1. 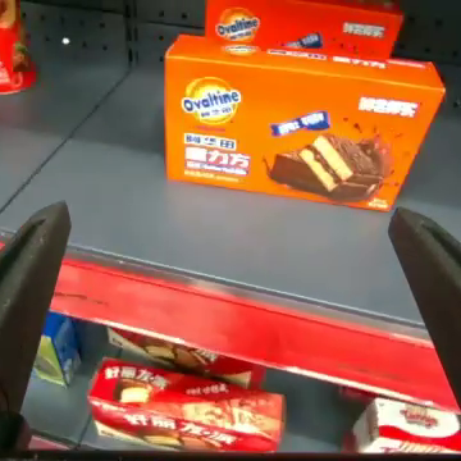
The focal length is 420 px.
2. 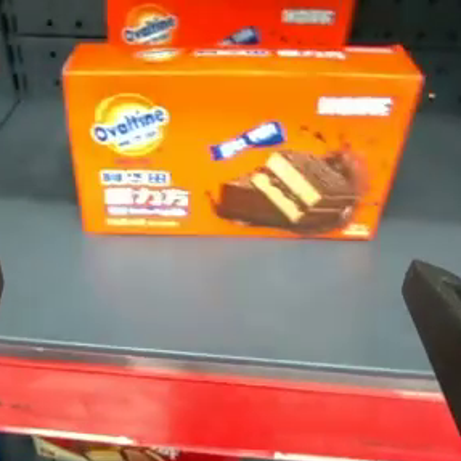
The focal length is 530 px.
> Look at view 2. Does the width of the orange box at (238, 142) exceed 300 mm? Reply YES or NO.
NO
